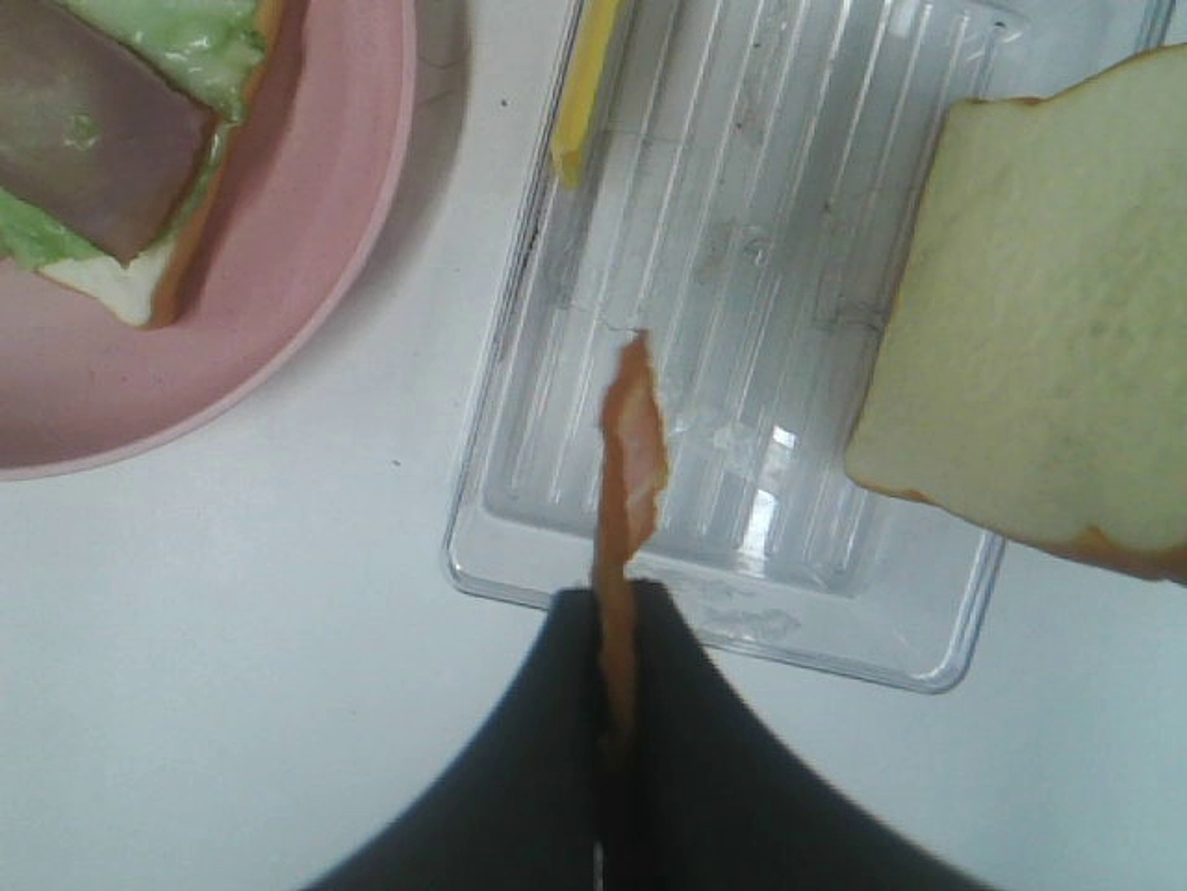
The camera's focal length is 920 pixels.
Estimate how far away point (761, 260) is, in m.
0.27
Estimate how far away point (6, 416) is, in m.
0.23
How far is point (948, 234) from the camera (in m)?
0.24
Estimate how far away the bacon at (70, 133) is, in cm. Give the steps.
Real size: about 4.2 cm
Endpoints: (28, 201), (124, 49)
Size in pixels = sqrt((124 - 28)^2 + (201 - 49)^2) = 180 px
Distance from the camera = focal length * real size / size in pixels = 920 * 4.2 / 180 = 21.5 cm
